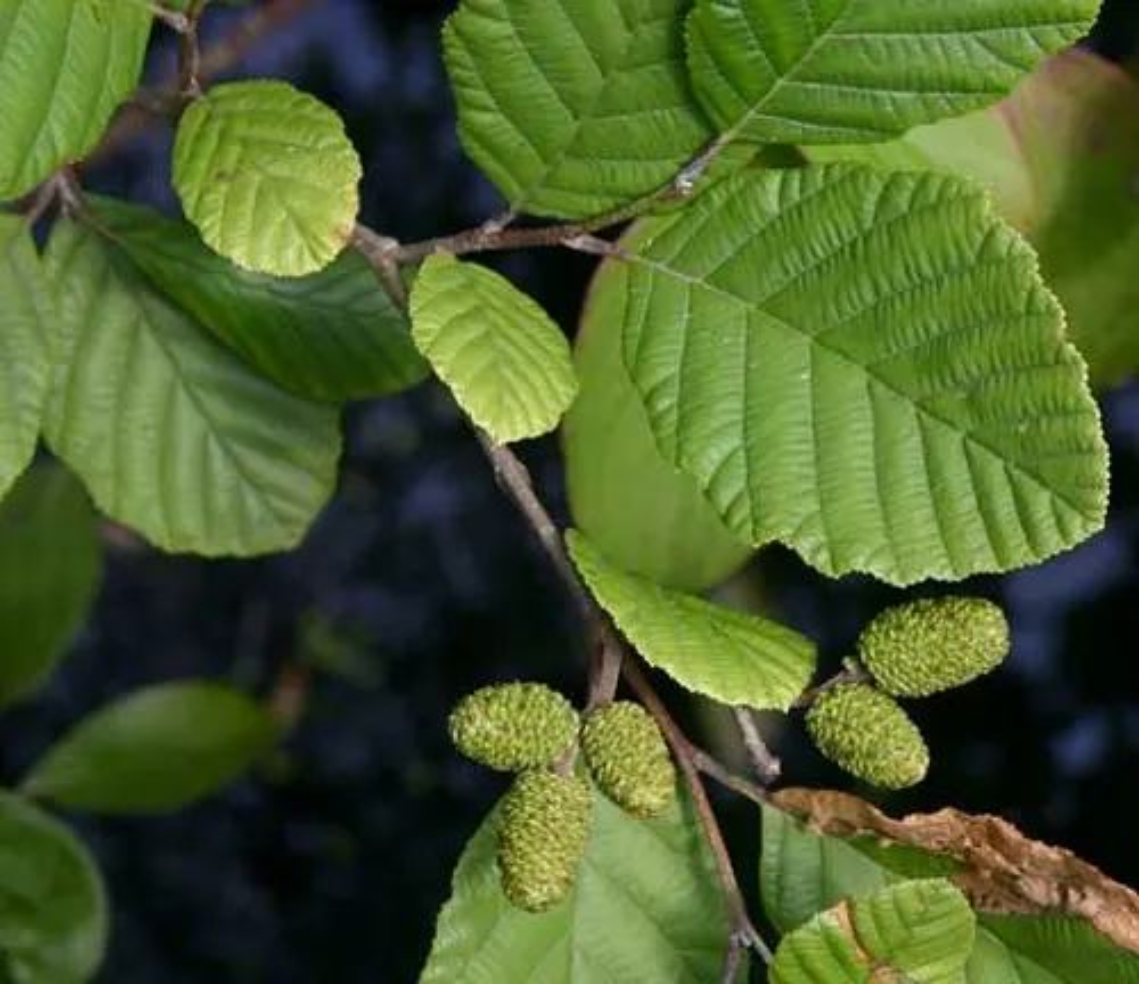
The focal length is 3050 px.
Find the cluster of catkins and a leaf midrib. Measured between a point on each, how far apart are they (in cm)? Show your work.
Cluster of catkins: pixel (550, 791), depth ≈ 35.5 cm
Leaf midrib: pixel (853, 363), depth ≈ 35.8 cm
Offset across the image ≈ 6.1 cm
Depth offset = 35.8 − 35.5 = 0.3 cm
Total distance = √(offset across the image² + depth offset²) = √(6.1² + 0.3²) = 6.1 cm
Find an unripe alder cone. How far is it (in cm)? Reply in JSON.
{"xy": [935, 645], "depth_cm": 36.1}
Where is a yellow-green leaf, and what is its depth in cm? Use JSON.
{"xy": [700, 636], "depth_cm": 35.6}
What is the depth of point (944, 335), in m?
0.352
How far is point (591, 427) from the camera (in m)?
0.445
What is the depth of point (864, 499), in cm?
35.5
